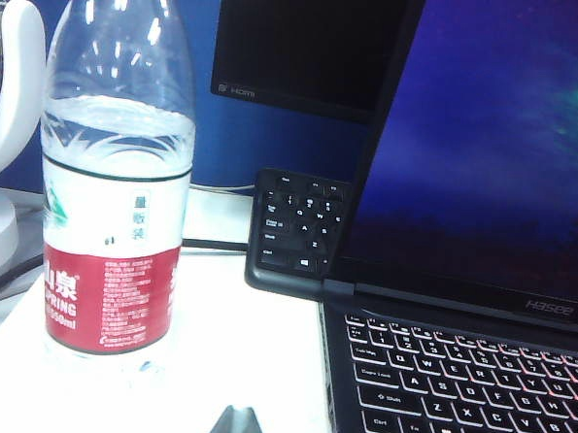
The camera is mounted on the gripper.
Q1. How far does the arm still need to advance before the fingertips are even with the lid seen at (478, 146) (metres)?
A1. Approx. 0.207 m.

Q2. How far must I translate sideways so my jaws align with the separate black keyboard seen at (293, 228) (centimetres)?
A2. Roughly 1.7 cm to the right.

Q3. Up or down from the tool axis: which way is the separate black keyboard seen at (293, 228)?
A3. It's down.

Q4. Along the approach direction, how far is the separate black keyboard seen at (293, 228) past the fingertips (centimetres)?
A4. Roughly 28.4 cm.

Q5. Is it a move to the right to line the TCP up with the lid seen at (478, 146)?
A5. Yes.

